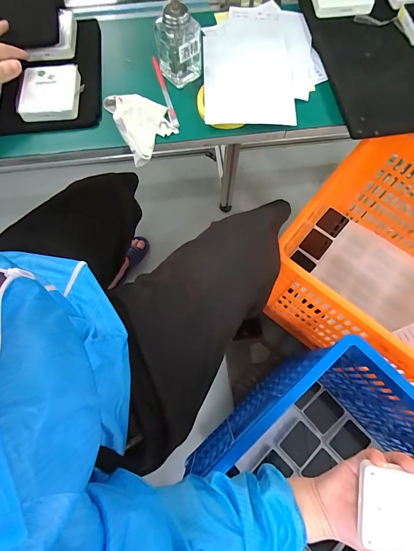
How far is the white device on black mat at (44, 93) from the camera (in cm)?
48.2
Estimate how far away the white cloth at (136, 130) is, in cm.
48.2
